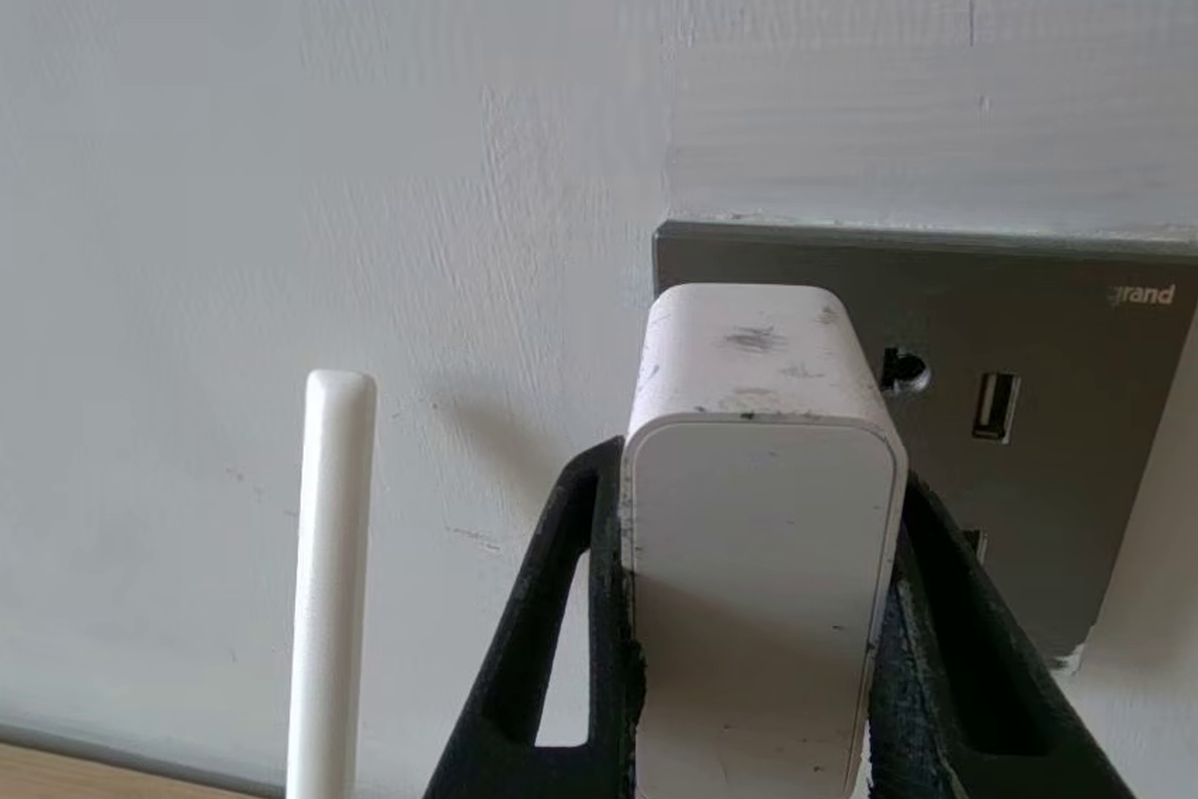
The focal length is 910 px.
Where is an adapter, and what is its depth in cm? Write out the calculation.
Location: (761, 560)
Endpoints: (623, 546), (892, 555)
Size in the image = sqrt((892 - 623)^2 + (555 - 546)^2) = 269 px
Physical size ≈ 2.9 cm
Distance = focal length * physical size / size in the image = 910 * 2.9 / 269 = 9.8 cm
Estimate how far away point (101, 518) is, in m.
0.233
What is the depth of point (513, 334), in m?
0.173
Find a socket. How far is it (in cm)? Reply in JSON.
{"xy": [1032, 419], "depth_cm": 14.7}
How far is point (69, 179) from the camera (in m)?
0.179
